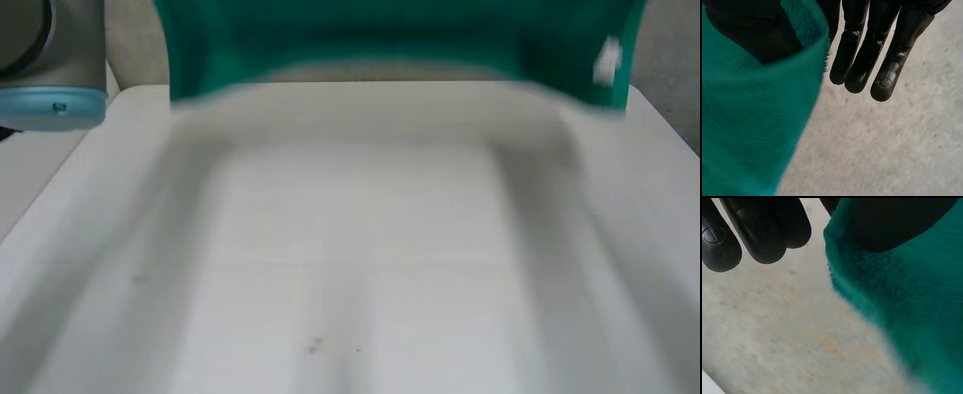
Quick one: depth of the surface at [859, 327] (cm)?
=> 58.6
Say the depth of the surface at [824, 349]. Give it in cm.
=> 60.0
how far is it the surface at [851, 358] to the surface at [795, 258]
Give it in cm.
=> 22.9
